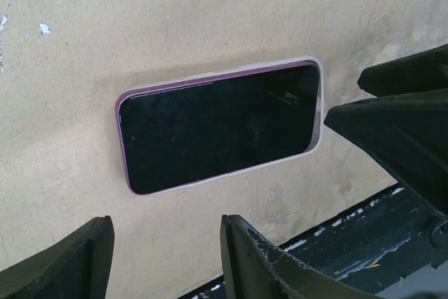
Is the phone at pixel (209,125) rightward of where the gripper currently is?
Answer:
Yes
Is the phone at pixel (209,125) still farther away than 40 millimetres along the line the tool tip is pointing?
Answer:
Yes
